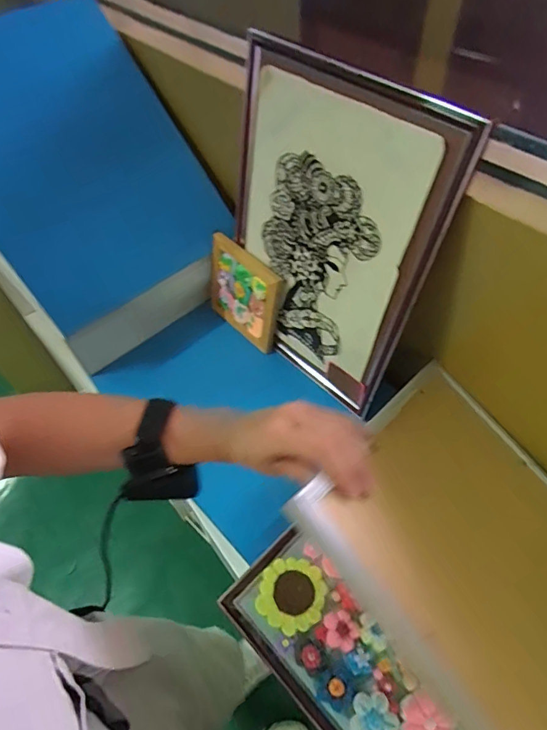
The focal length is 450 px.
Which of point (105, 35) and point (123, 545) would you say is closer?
point (105, 35)

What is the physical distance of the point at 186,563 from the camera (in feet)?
4.229

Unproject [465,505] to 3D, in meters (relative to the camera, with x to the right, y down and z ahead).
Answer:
(0.266, 0.194, 0.621)

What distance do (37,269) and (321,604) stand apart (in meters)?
1.287

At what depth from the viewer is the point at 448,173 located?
0.425 metres

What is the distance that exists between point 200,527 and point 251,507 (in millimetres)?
758

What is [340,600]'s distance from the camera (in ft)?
1.739

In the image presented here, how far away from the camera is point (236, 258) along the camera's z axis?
28.89 inches

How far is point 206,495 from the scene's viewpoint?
2.041 ft

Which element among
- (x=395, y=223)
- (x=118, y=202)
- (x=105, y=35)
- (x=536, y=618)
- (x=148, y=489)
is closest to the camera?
(x=148, y=489)

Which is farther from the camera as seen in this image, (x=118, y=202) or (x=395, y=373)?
(x=118, y=202)

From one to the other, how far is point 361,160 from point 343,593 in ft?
1.629

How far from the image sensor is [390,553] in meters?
0.638

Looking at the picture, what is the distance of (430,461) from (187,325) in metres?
0.468

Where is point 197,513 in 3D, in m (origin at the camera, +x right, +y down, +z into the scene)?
(-0.218, 0.425, 1.301)

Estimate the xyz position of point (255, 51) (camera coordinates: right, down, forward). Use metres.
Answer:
(-0.021, -0.366, 0.526)

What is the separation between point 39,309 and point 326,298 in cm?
92.4

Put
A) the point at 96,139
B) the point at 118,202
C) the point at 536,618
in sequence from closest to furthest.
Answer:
1. the point at 536,618
2. the point at 96,139
3. the point at 118,202

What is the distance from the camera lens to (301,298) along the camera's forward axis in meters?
0.670

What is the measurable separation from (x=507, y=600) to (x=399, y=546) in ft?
0.470

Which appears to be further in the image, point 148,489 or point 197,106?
point 197,106

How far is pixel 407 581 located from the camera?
0.621m

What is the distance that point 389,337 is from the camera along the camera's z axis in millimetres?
577
